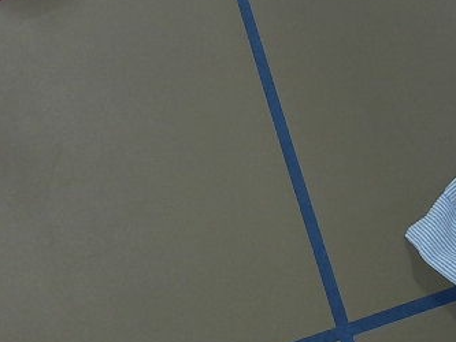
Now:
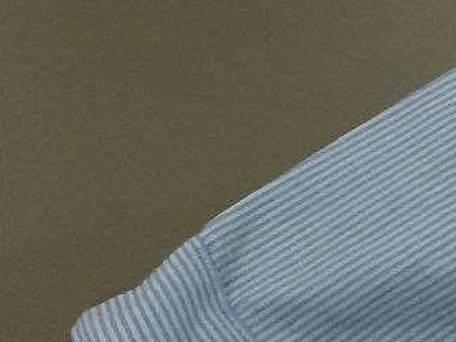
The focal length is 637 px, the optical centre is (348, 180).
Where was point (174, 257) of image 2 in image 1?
[436, 203]
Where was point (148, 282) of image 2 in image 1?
[429, 213]
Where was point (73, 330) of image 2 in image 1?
[406, 235]
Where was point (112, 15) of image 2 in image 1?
[386, 109]
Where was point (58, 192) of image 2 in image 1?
[386, 185]
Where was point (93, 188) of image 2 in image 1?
[398, 181]
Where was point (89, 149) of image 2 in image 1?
[393, 167]
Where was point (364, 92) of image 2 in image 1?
out of view
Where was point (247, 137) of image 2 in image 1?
[452, 151]
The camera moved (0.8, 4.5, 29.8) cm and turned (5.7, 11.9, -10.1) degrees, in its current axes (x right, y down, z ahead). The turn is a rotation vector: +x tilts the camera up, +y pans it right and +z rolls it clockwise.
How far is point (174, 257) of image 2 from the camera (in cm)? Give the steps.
Same point in image 1: (436, 203)
Lens distortion: small
Corrected for the turn = (436, 203) rotated by (-5.7, -11.9, 10.1) degrees = (293, 270)
Parallax in x = 293 - 174 = 119 px
Pixels from centre = 293 - 348 = -55 px
Depth = (focal length * move right - pixels from centre * move ahead) / parallax = (637 * 0.8 - (-55) * 29.8) / 119 = (509.6 - (-1639)) / 119 = 2148.6 / 119 = 18.1 cm
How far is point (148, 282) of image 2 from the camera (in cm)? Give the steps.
Same point in image 1: (429, 213)
Lens distortion: small
Corrected for the turn = (429, 213) rotated by (-5.7, -11.9, 10.1) degrees = (284, 279)
Parallax in x = 284 - 148 = 136 px
Pixels from centre = 284 - 348 = -64 px
Depth = (focal length * move right - pixels from centre * move ahead) / parallax = (637 * 0.8 - (-64) * 29.8) / 136 = (509.6 - (-1907.2)) / 136 = 2416.8 / 136 = 17.8 cm
